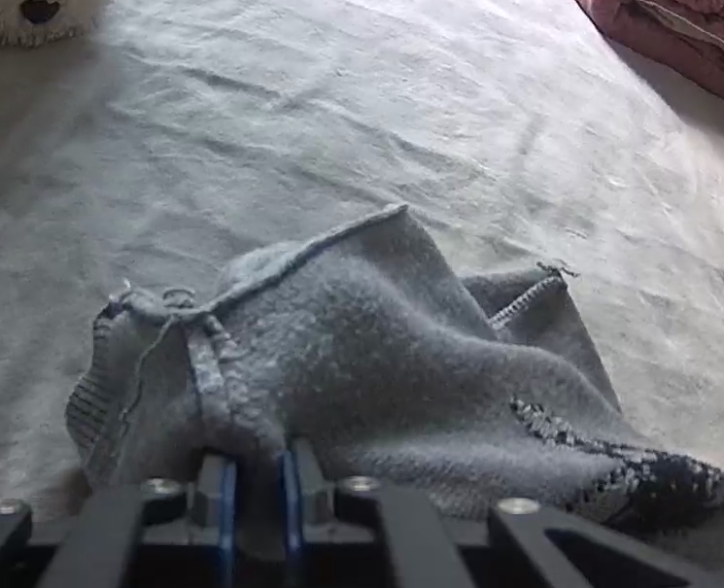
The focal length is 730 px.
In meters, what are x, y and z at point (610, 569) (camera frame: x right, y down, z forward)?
(0.033, 0.035, 0.086)

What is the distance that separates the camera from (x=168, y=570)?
94 mm

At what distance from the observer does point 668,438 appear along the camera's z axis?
353 mm

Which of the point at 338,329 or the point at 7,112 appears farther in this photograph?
the point at 7,112

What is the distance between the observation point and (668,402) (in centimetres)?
37.3

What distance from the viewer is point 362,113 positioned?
42.4 cm

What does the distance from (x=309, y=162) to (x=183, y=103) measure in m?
0.07

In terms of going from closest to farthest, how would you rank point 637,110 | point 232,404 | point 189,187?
point 232,404
point 189,187
point 637,110

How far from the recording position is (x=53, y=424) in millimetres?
214

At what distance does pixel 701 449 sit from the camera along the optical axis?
0.36 m

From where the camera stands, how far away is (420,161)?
1.371 ft

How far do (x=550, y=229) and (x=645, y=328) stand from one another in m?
0.08

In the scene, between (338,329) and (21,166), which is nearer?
(338,329)

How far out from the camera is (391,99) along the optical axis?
0.46 m

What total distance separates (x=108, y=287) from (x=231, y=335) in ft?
0.37

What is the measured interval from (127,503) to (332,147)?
0.31m

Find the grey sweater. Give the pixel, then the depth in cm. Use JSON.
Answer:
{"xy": [362, 365], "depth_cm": 17.8}

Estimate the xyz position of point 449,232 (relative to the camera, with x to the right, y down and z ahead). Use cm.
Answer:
(4.7, -3.2, 38.5)
